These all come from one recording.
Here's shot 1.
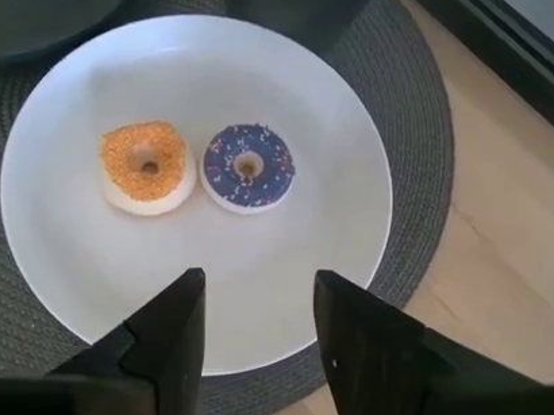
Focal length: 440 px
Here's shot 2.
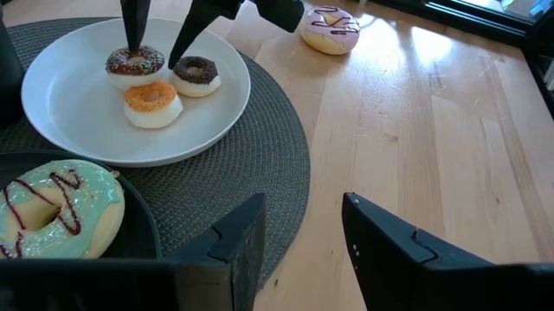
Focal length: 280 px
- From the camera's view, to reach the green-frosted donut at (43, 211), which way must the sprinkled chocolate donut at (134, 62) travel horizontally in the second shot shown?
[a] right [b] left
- b
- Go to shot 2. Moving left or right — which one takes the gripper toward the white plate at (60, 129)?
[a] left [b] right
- a
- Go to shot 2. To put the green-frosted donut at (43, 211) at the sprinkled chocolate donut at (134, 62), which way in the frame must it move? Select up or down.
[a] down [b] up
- b
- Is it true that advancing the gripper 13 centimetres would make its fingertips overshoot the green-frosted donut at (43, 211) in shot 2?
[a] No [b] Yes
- b
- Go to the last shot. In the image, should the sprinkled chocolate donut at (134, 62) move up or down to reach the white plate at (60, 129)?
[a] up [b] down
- b
